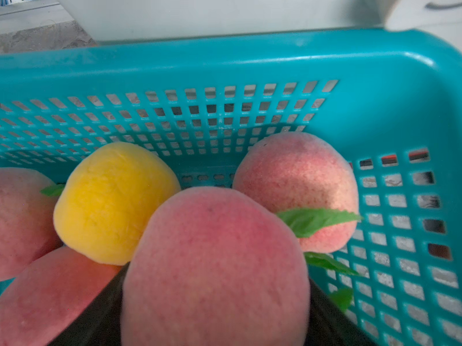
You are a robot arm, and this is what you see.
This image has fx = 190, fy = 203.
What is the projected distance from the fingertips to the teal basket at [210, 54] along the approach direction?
Still 34 millimeters.

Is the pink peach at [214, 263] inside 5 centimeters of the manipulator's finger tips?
yes

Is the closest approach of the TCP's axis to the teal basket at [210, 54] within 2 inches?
no

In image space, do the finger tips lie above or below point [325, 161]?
In the shot, the finger tips are below point [325, 161].

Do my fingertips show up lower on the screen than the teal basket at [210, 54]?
Yes.

